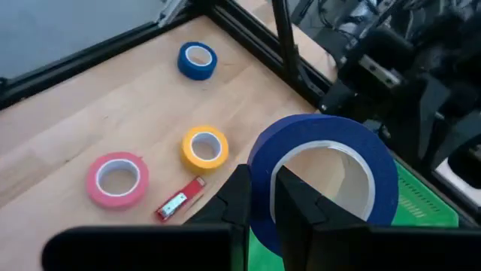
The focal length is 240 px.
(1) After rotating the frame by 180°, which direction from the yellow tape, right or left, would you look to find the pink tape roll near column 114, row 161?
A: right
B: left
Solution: A: right
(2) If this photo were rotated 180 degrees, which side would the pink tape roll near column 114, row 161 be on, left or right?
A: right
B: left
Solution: A: right
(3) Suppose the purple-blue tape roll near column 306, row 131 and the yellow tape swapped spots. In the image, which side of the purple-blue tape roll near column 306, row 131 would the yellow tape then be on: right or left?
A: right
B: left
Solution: A: right
